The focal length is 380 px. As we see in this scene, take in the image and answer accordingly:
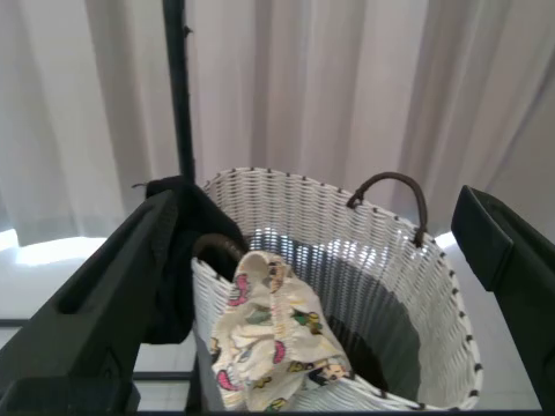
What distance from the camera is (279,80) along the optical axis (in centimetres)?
95.8

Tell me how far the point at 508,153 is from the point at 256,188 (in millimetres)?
817

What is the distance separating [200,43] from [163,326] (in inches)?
27.25

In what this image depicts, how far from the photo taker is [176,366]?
83.7 cm

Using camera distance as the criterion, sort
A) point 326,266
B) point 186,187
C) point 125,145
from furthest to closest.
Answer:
1. point 125,145
2. point 326,266
3. point 186,187

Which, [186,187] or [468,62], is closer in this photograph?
[186,187]

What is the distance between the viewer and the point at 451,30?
92.0 cm

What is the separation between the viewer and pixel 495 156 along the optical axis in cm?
109.2

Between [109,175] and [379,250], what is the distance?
2.639 ft

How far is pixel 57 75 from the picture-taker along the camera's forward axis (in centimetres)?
93.9

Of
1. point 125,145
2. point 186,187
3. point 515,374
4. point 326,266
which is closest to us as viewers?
point 186,187

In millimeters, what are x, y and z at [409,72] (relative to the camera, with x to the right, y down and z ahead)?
(340, -347, 943)

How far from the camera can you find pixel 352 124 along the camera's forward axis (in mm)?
1019

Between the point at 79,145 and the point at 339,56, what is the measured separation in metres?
0.73

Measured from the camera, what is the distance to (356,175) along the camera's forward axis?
1.09 metres

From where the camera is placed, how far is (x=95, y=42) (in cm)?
90.0

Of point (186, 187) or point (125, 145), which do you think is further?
point (125, 145)

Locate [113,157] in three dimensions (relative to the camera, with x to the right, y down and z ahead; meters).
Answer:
(-0.451, -0.139, 1.047)

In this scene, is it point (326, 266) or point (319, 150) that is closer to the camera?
point (326, 266)

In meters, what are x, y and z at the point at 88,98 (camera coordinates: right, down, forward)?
(-0.483, -0.280, 0.968)

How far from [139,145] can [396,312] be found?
0.80 metres

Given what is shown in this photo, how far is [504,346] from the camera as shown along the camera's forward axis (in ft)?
3.06

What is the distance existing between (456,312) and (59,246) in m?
1.10
